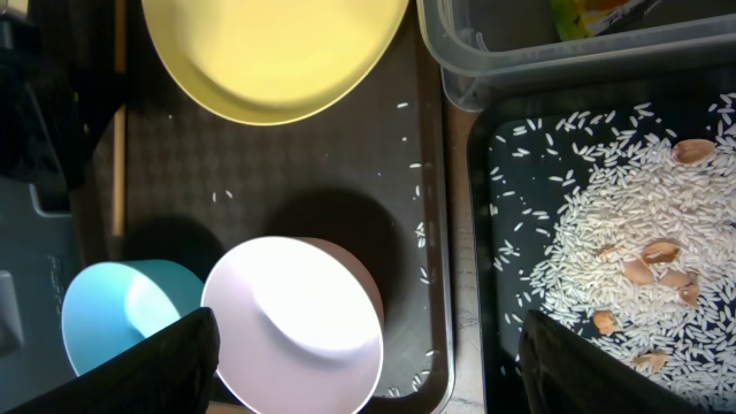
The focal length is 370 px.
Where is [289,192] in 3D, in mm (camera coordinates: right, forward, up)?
(-51, 255, 9)

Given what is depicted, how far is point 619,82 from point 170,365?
0.221 m

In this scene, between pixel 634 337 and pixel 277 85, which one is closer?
pixel 634 337

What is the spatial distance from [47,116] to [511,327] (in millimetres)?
278

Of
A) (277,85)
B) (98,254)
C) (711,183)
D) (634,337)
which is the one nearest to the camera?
(711,183)

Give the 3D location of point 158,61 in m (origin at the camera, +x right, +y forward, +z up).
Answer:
(-0.151, 0.272, 0.105)

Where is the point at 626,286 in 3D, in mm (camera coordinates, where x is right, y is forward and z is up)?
(141, 199, -44)

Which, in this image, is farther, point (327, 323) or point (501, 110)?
point (327, 323)

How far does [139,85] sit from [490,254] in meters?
0.278

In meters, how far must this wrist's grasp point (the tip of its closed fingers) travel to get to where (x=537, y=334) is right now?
0.041

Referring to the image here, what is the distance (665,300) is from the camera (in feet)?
0.640

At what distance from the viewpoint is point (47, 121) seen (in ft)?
0.620

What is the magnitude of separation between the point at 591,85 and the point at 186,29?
0.831ft

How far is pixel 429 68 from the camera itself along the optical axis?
0.703 ft

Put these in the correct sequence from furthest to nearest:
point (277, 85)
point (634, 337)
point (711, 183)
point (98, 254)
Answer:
point (98, 254) > point (277, 85) > point (634, 337) > point (711, 183)

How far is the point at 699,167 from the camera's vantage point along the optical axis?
7.24 inches

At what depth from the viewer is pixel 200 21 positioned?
25.2 centimetres

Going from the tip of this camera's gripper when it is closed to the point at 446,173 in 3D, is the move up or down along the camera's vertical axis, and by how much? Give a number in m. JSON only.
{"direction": "up", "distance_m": 0.054}

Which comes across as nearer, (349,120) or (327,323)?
(349,120)

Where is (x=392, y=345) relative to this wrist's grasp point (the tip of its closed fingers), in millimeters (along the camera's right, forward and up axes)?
(19, 153, -59)

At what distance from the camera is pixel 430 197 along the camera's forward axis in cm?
22.6

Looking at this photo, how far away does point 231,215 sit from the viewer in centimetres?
27.1

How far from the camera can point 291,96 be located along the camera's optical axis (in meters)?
0.243

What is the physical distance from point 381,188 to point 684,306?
174 millimetres

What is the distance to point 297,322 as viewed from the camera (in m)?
0.266

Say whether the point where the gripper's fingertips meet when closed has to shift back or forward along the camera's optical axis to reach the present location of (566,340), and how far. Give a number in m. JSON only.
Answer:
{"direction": "back", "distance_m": 0.019}

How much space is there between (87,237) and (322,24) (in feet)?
0.846
